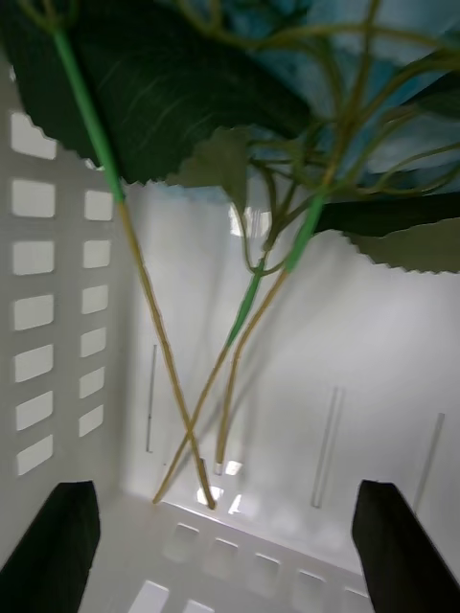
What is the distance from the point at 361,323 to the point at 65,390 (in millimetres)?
164

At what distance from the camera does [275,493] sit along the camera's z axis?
22.5 centimetres

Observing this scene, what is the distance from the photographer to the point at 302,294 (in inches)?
7.93

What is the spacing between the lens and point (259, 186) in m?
0.198

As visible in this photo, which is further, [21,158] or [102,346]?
[102,346]

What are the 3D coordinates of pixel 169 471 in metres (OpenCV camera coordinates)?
(-0.039, 0.110, 0.248)

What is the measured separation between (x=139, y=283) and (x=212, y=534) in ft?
0.537

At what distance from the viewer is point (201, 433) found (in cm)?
23.7

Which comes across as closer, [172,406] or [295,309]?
[295,309]

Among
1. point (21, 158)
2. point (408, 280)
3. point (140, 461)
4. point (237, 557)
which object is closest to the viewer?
point (21, 158)

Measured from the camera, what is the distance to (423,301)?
7.17 inches

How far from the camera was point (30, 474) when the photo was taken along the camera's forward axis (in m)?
0.194

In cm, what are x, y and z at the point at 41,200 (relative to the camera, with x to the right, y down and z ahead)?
(-8.4, -4.8, 16.9)

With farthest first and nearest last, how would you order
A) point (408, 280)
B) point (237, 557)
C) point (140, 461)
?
1. point (140, 461)
2. point (237, 557)
3. point (408, 280)

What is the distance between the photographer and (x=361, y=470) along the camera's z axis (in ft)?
0.675

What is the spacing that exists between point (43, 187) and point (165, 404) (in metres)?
0.145

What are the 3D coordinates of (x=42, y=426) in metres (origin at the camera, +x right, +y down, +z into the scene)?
(-0.097, 0.063, 0.196)

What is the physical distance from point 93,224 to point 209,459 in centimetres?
15.8

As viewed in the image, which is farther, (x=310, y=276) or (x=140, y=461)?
(x=140, y=461)

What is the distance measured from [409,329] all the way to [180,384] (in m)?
0.136

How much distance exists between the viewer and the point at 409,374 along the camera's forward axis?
0.190 meters

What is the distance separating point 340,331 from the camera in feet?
0.650

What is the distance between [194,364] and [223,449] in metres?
0.057
